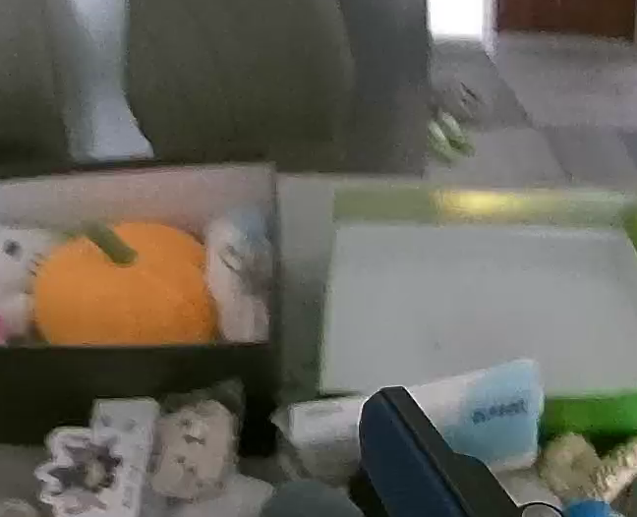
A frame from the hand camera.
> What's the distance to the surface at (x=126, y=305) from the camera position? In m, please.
0.407 meters
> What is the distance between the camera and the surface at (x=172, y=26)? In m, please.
1.117 meters
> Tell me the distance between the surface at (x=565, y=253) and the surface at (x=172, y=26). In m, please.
0.912 meters
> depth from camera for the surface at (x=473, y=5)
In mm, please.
2649 millimeters
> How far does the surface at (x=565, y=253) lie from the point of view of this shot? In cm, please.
49.8 centimeters
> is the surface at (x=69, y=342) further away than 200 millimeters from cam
yes
